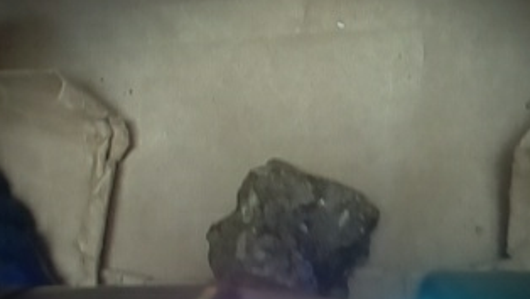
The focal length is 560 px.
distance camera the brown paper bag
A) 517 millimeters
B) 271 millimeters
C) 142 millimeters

C

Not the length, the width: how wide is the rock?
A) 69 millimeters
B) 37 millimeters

B

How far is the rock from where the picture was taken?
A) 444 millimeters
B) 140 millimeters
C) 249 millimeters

B

